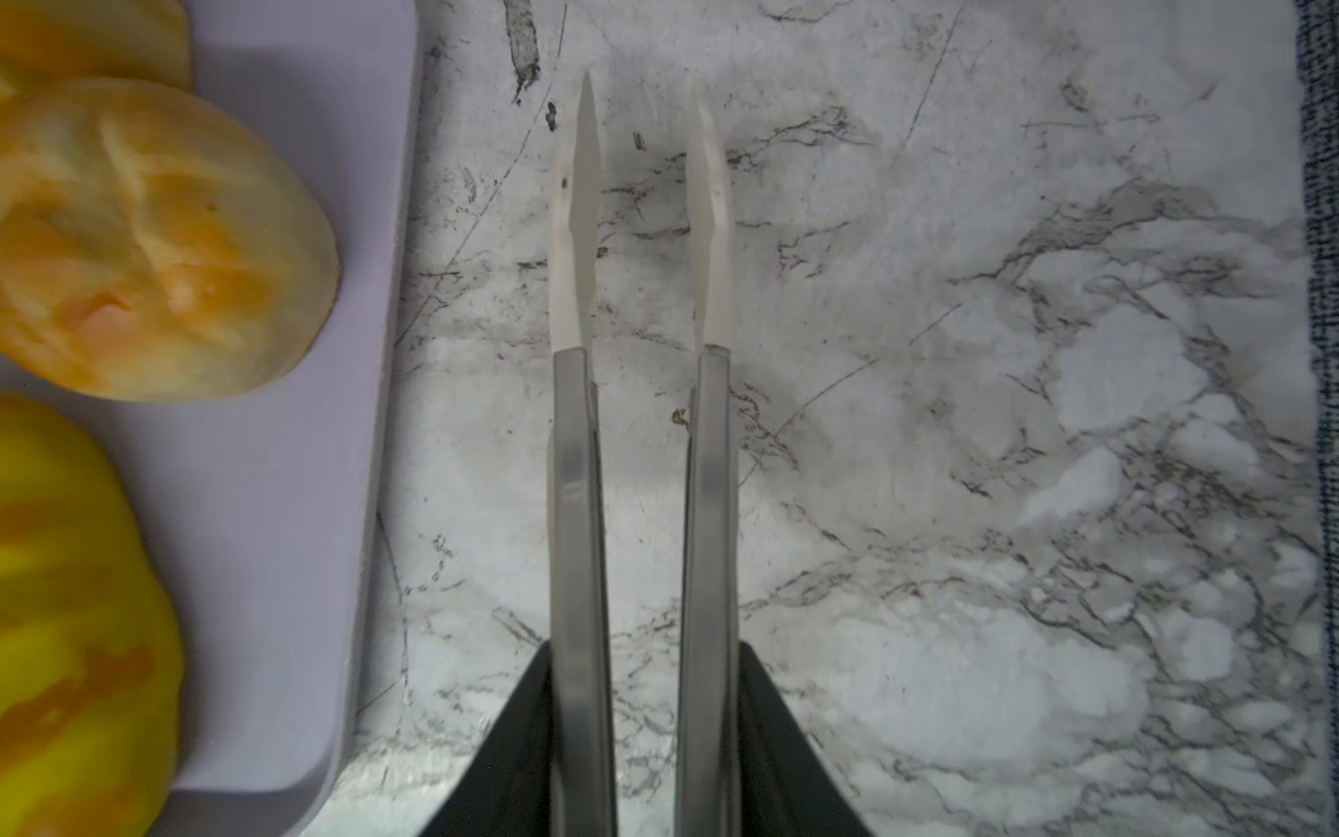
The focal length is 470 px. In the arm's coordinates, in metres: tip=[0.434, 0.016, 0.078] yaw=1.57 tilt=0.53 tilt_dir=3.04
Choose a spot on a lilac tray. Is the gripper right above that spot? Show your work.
Lilac tray: at (248, 475)
Going straight down, the gripper lands at: (633, 575)
Gap right in the picture ≈ -0.123 m
Gap up in the picture ≈ 0.033 m
Picture right, in the arm's axes = (cos(yaw), sin(yaw)) = (cos(1.57), sin(1.57)) = (0.001, 1.000)
Picture up, in the arm's axes = (-sin(yaw), cos(yaw)) = (-1.000, 0.001)
Move = gap right × picture right + gap up × picture up = -0.123 × (0.001, 1.000) + 0.033 × (-1.000, 0.001) = (-0.033, -0.123) m
New position = tip + move = (0.434, 0.016) + (-0.033, -0.123) = (0.401, -0.107) m
Distance to move = √((-0.033)² + (-0.123)²) = 0.127 m
Lined up (within 0.02 m)? 0.127 ≥ 0.02, so no
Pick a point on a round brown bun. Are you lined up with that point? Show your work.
Round brown bun: at (169, 259)
Going straight down, the gripper lands at: (633, 575)
Gap right in the picture ≈ -0.111 m
Gap up in the picture ≈ 0.083 m
Picture right, in the arm's axes = (cos(yaw), sin(yaw)) = (cos(1.57), sin(1.57)) = (0.001, 1.000)
Picture up, in the arm's axes = (-sin(yaw), cos(yaw)) = (-1.000, 0.001)
Move = gap right × picture right + gap up × picture up = -0.111 × (0.001, 1.000) + 0.083 × (-1.000, 0.001) = (-0.083, -0.111) m
New position = tip + move = (0.434, 0.016) + (-0.083, -0.111) = (0.351, -0.095) m
Distance to move = √((-0.083)² + (-0.111)²) = 0.139 m
Lined up (within 0.02 m)? 0.139 ≥ 0.02, so no
